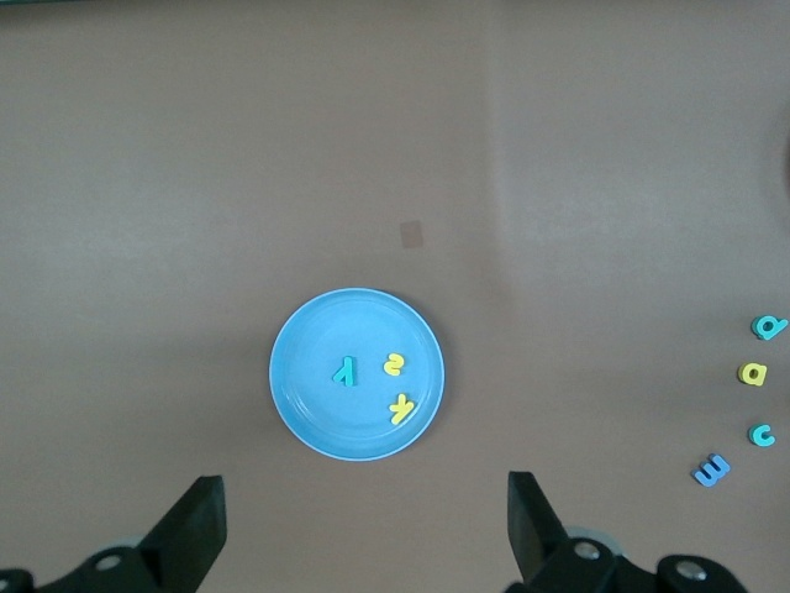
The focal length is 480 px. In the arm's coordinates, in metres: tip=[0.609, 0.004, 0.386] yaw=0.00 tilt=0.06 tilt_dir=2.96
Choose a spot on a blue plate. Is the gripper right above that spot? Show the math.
Blue plate: at (358, 402)
Spot straight below the gripper: (409, 329)
Gap right in the picture ≈ -0.061 m
Gap up in the picture ≈ -0.085 m
Picture right, in the arm's axes = (cos(yaw), sin(yaw)) = (cos(0.00), sin(0.00)) = (1.000, 0.000)
Picture up, in the arm's axes = (-sin(yaw), cos(yaw)) = (0.000, 1.000)
Move = gap right × picture right + gap up × picture up = -0.061 × (1.000, 0.000) + (-0.085) × (0.000, 1.000) = (-0.061, -0.085) m
Goal = tip + move = (0.609, 0.004) + (-0.061, -0.085) = (0.548, -0.081) m
Distance to move = √((-0.061)² + (-0.085)²) = 0.105 m
Lined up (within 0.02 m)? 0.105 ≥ 0.02, so no
